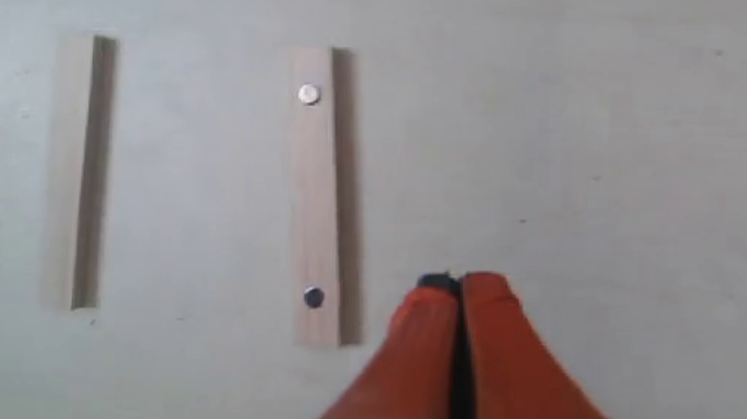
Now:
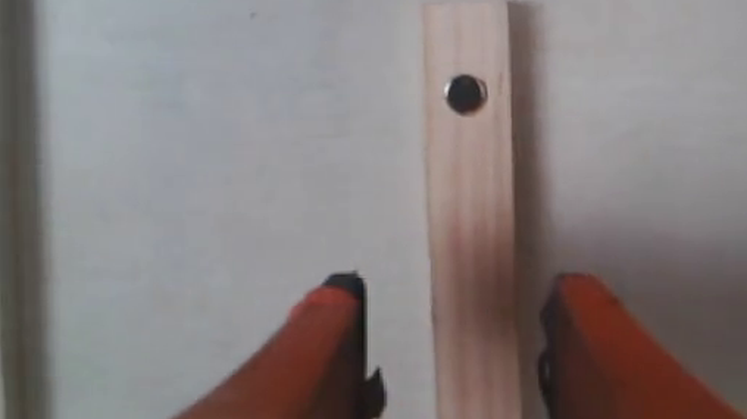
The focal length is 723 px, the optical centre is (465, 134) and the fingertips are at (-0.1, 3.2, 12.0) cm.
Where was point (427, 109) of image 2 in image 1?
[288, 104]
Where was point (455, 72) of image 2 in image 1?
[303, 84]
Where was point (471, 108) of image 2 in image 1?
[310, 103]
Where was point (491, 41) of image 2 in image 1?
[322, 68]
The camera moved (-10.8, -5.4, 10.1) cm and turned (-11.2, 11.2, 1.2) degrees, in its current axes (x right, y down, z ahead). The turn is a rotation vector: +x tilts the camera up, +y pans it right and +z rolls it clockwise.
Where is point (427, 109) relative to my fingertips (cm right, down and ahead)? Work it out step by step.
Match in image 1: (288, 104)
Lens distortion: small
Corrected for the turn = (288, 104) rotated by (11.2, -11.2, -1.2) degrees = (118, -43)
Parallax in x = 118 - 427 = -309 px
Pixels from centre = 118 - 465 = -347 px
Depth = (focal length · move right - pixels from centre · move ahead) / parallax = (723 · (-10.8) - (-347) · 10.1) / (-309) = (-7808.4 - (-3504.7)) / (-309) = -4303.7 / (-309) = 13.9 cm
Right of the camera = (x - centre x) · depth / focal length = (427 - 465) · 13.9 / 723 = -0.7 cm
Down from the camera = (y - centre y) · depth / focal length = (109 - 134) · 13.9 / 723 = -0.5 cm
From the fingertips = (right, down, depth) - fingertips = (-0.7, -0.5, 13.9) - (-0.1, 3.2, 12.0) = (-0.6, -3.7, 1.9) cm
Between the fingers? no
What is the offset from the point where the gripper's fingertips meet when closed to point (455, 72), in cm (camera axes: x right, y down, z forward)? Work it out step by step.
Match in image 1: (303, 84)
Lens distortion: small
Corrected for the turn = (303, 84) rotated by (11.2, -11.2, -1.2) degrees = (134, -65)
Parallax in x = 134 - 455 = -321 px
Pixels from centre = 134 - 465 = -331 px
Depth = (focal length · move right - pixels from centre · move ahead) / parallax = (723 · (-10.8) - (-331) · 10.1) / (-321) = (-7808.4 - (-3343.1)) / (-321) = -4465.3 / (-321) = 13.9 cm
Right of the camera = (x - centre x) · depth / focal length = (455 - 465) · 13.9 / 723 = -0.2 cm
Down from the camera = (y - centre y) · depth / focal length = (72 - 134) · 13.9 / 723 = -1.2 cm
From the fingertips = (right, down, depth) - fingertips = (-0.2, -1.2, 13.9) - (-0.1, 3.2, 12.0) = (-0.1, -4.4, 1.9) cm
Between the fingers? no
